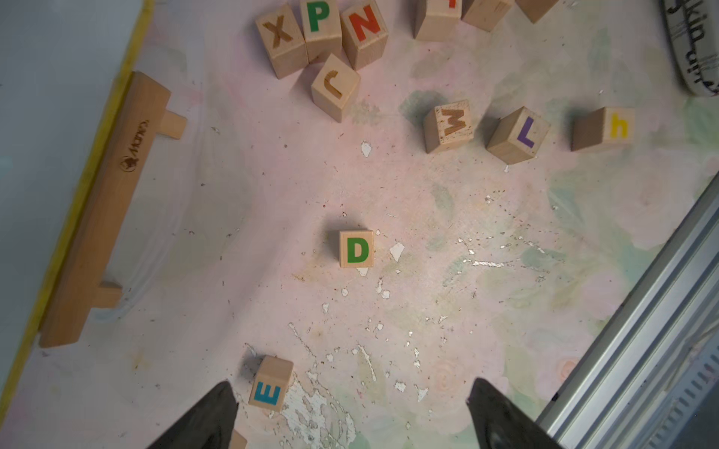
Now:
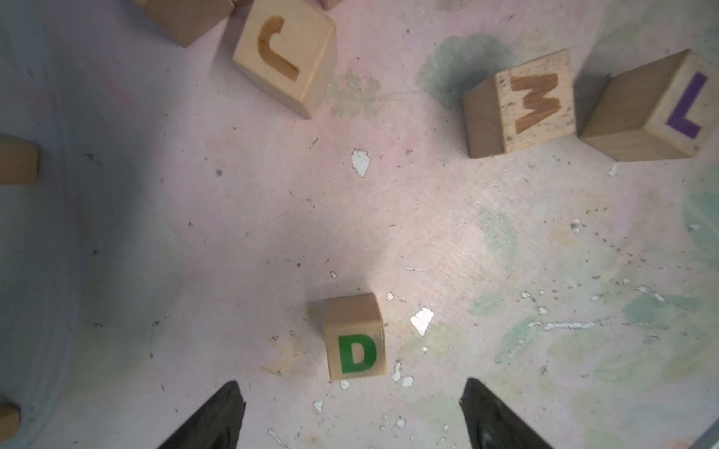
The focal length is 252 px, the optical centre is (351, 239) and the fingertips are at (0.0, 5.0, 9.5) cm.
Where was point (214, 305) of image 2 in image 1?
[268, 226]
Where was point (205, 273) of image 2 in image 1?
[266, 205]
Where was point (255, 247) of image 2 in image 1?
[300, 192]
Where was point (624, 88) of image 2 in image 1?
[504, 123]
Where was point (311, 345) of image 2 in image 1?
[326, 261]
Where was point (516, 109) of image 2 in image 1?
[444, 124]
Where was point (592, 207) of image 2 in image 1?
[496, 189]
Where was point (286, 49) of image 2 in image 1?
[337, 85]
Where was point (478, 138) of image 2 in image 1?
[429, 141]
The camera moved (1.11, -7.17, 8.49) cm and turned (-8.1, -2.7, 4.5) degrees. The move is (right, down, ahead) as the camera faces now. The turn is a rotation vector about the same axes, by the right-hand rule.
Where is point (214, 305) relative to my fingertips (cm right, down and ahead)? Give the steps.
Same point in image 1: (268, 226)
Lens distortion: small
Corrected for the turn = (268, 226) rotated by (8.1, 2.7, -4.5) degrees = (278, 196)
Disparity in y = 196 - 305 = -109 px
Pixels from centre = 196 - 239 = -43 px
Depth = (focal length * move down - pixels from centre * move ahead) / disparity = (252 * (-7.17) - (-43) * 8.49) / (-109) = (-1806.84 - (-365.07)) / (-109) = -1441.77 / (-109) = 13.2 cm
Right of the camera: about -7.2 cm
Down from the camera: about 3.2 cm
From the fingertips = (right, down, depth) - fingertips = (-7.2, 3.2, 13.2) - (0.0, 5.0, 9.5) = (-7.2, -1.8, 3.7) cm
Would closing now pinch that exact spot? no
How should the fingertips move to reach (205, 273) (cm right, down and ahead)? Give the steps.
Same point in image 1: (266, 205)
Lens distortion: small
Corrected for the turn = (266, 205) rotated by (8.1, 2.7, -4.5) degrees = (273, 175)
Disparity in y = 175 - 273 = -98 px
Pixels from centre = 175 - 239 = -64 px
Depth = (focal length * move down - pixels from centre * move ahead) / disparity = (252 * (-7.17) - (-64) * 8.49) / (-98) = (-1806.84 - (-543.36)) / (-98) = -1263.48 / (-98) = 12.9 cm
Right of the camera: about -7.4 cm
Down from the camera: about 1.6 cm
From the fingertips = (right, down, depth) - fingertips = (-7.4, 1.6, 12.9) - (0.0, 5.0, 9.5) = (-7.4, -3.4, 3.4) cm
Would closing now pinch that exact spot? no
